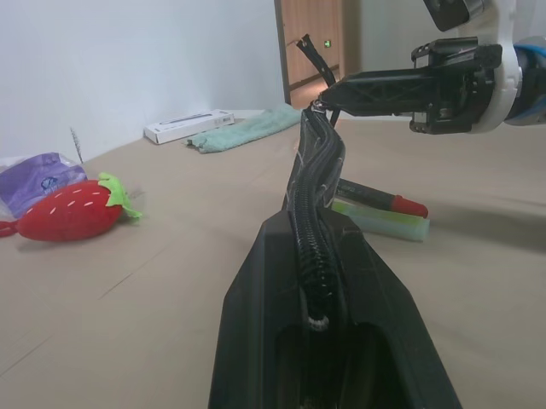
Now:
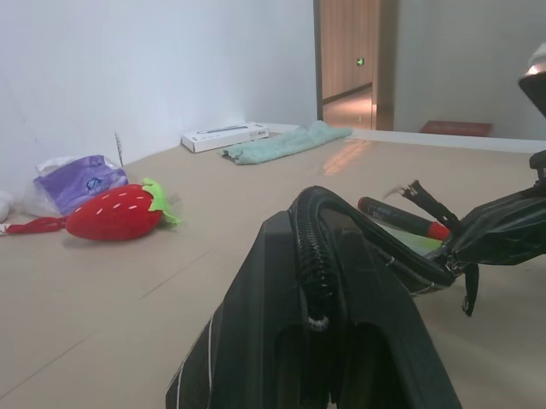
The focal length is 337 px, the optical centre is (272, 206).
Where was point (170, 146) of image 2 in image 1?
[132, 139]
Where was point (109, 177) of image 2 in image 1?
[66, 175]
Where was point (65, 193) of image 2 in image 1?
[18, 195]
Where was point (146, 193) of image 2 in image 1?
[102, 188]
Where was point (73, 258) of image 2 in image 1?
[29, 262]
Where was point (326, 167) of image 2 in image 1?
[293, 150]
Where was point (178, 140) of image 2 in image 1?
[141, 132]
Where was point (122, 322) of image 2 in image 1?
[80, 324]
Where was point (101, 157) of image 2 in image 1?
[56, 154]
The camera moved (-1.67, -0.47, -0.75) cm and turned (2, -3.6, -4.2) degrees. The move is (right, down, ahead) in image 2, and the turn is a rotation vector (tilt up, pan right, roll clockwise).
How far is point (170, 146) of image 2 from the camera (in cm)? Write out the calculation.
Match in image 1: (132, 139)
Lens distortion: small
Corrected for the turn = (132, 139) rotated by (-2, 3.6, 4.2) degrees = (162, 144)
Shift in x = 162 - 170 = -8 px, too small to triangulate
Estimated depth ≈ 78.2 cm
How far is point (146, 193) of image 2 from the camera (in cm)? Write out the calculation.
Match in image 1: (102, 188)
Lens distortion: small
Corrected for the turn = (102, 188) rotated by (-2, 3.6, 4.2) degrees = (129, 189)
Shift in x = 129 - 146 = -17 px
Pixels from centre = 129 - 272 = -143 px
Depth = (focal length · move right - pixels from centre · move ahead) / shift = (337 · (-1.67) - (-143) · (-0.75)) / (-17) = (-562.79 - 107.25) / (-17) = -670.04 / (-17) = 39.4 cm
